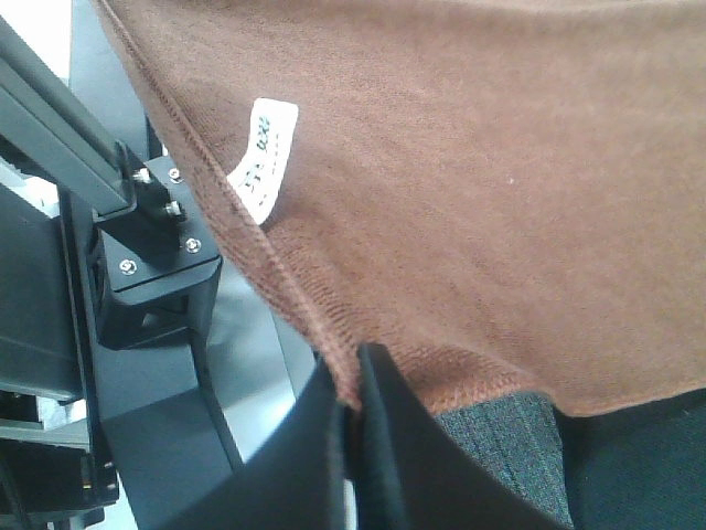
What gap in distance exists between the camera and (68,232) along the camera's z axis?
1.072 feet

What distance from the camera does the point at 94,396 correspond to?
292 millimetres

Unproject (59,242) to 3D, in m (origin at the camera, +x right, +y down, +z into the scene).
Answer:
(-0.172, -0.002, 0.325)

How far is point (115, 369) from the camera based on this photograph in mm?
295

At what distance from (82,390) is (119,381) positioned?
0.02 meters

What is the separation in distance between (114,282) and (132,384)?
5.8 centimetres

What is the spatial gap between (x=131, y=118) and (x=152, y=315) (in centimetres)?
15.2

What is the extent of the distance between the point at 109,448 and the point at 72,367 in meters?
0.05

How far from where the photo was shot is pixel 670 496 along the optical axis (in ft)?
0.87

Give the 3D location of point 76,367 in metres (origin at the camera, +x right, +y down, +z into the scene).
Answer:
(-0.147, 0.064, 0.296)

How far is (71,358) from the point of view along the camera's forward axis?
29.4 centimetres

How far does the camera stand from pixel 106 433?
0.935 ft

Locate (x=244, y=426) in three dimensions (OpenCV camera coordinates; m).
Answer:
(-0.073, 0.120, 0.369)

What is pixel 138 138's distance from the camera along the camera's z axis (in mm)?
366

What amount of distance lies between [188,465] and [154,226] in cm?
12.1

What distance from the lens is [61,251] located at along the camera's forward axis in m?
0.32

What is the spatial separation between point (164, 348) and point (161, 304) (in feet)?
0.10

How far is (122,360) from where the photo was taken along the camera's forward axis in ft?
0.97
